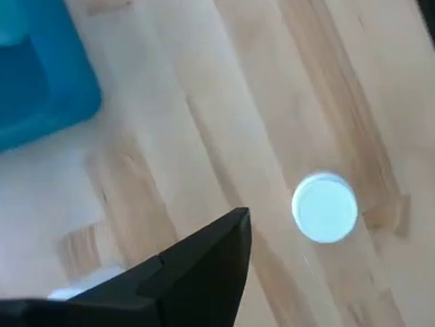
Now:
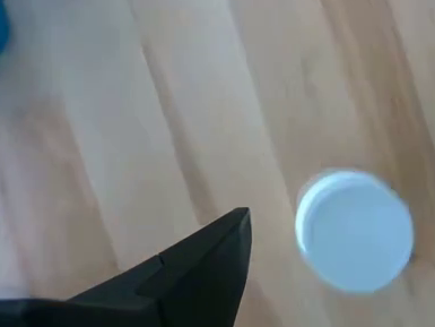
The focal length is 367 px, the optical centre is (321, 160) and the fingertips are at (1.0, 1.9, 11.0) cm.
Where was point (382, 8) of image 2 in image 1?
[343, 57]
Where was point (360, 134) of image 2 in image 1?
[334, 145]
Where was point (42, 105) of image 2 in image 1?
[124, 142]
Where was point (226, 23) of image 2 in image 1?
[238, 76]
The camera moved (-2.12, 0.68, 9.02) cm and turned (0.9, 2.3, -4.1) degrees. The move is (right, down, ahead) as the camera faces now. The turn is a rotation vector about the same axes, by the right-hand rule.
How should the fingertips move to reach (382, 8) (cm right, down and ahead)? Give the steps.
Same point in image 1: (343, 57)
Lens distortion: small
Without the rotation = (343, 57) rotated by (-0.9, -2.3, 4.1) degrees = (335, 65)
Shift in y = 65 - 8 = 57 px
Pixels from centre = 65 - 160 = -95 px
Depth = (focal length * move down - pixels from centre * move ahead) / shift = (367 * 0.68 - (-95) * 9.02) / 57 = (249.56 - (-856.9)) / 57 = 1106.46 / 57 = 19.4 cm
Right of the camera = (x - centre x) * depth / focal length = (382 - 321) * 19.4 / 367 = 3.2 cm
Down from the camera = (y - centre y) * depth / focal length = (8 - 160) * 19.4 / 367 = -8.0 cm
Offset = (right, down, depth) - fingertips = (3.2, -8.0, 19.4) - (1.0, 1.9, 11.0) = (2.2, -9.9, 8.4) cm
Between the fingers? no
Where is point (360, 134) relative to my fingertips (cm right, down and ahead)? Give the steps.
Same point in image 1: (334, 145)
Lens distortion: small
Without the rotation = (334, 145) rotated by (-0.9, -2.3, 4.1) degrees = (320, 151)
Shift in x = 320 - 360 = -40 px
Pixels from centre = 320 - 321 = -1 px
Depth = (focal length * move right - pixels from centre * move ahead) / shift = (367 * (-2.12) - (-1) * 9.02) / (-40) = (-778.04 - (-9.02)) / (-40) = -769.02 / (-40) = 19.2 cm
Right of the camera = (x - centre x) * depth / focal length = (360 - 321) * 19.2 / 367 = 2.0 cm
Down from the camera = (y - centre y) * depth / focal length = (134 - 160) * 19.2 / 367 = -1.4 cm
Offset = (right, down, depth) - fingertips = (2.0, -1.4, 19.2) - (1.0, 1.9, 11.0) = (1.0, -3.3, 8.2) cm
Between the fingers? no
